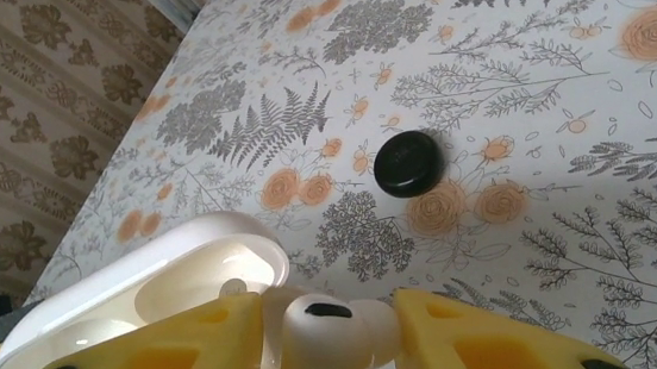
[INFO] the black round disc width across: 4.8 cm.
